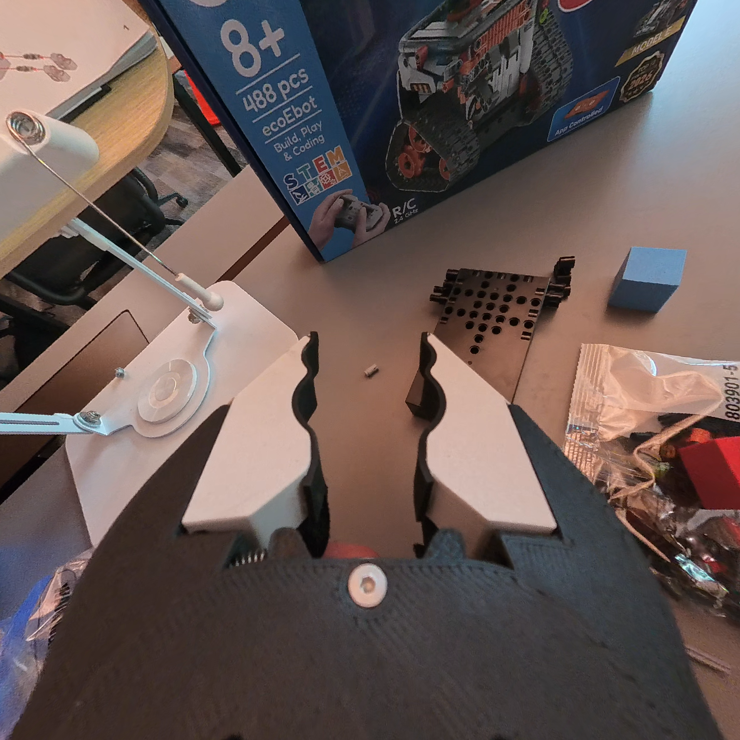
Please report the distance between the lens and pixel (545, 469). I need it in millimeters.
roughly 72mm
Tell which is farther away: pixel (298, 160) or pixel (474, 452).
pixel (298, 160)
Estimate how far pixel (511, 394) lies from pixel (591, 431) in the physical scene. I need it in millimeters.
roughly 45mm
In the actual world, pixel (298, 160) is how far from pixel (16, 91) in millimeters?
roughly 132mm
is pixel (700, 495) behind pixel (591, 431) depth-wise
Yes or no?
no
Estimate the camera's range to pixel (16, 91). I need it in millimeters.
roughly 128mm
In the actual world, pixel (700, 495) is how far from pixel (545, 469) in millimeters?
roughly 121mm
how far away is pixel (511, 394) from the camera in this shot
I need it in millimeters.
roughly 169mm
